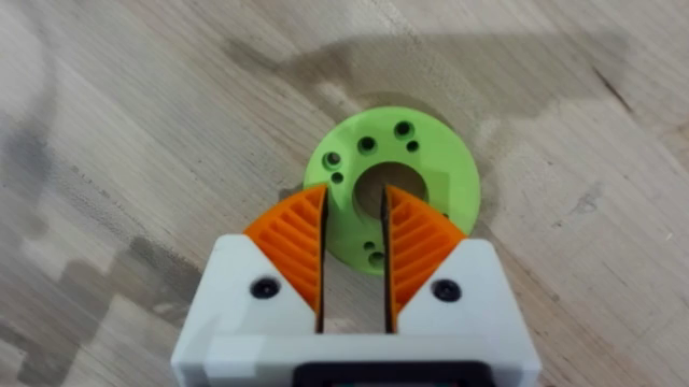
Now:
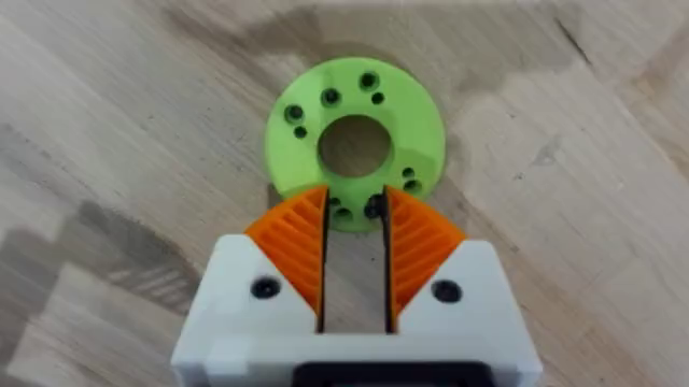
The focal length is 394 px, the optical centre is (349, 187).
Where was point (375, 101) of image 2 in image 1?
[410, 149]
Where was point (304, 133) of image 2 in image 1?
[341, 179]
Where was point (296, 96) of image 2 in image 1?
[334, 143]
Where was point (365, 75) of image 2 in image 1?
[400, 124]
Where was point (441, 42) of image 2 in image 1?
[476, 91]
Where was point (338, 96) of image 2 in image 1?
[374, 143]
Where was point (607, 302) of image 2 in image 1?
[660, 359]
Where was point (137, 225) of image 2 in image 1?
[182, 261]
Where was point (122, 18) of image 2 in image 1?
[178, 73]
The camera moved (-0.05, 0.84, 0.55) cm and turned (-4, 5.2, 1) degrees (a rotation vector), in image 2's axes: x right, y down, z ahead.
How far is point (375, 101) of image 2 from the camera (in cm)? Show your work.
In image 1: (410, 149)
Lens distortion: small
Corrected for the turn = (410, 149) rotated by (4, -5.2, -1) degrees = (373, 121)
Shift in y = 121 - 101 = 20 px
Pixels from centre = 121 - 187 = -66 px
Depth = (focal length * move down - pixels from centre * move ahead) / shift = (394 * 0.84 - (-66) * 0.55) / 20 = (330.96 - (-36.3)) / 20 = 367.26 / 20 = 18.4 cm
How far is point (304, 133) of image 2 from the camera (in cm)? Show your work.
In image 1: (341, 179)
Lens distortion: small
Corrected for the turn = (341, 179) rotated by (4, -5.2, -1) degrees = (305, 152)
Shift in y = 152 - 133 = 19 px
Pixels from centre = 152 - 187 = -35 px
Depth = (focal length * move down - pixels from centre * move ahead) / shift = (394 * 0.84 - (-35) * 0.55) / 19 = (330.96 - (-19.25)) / 19 = 350.21 / 19 = 18.4 cm
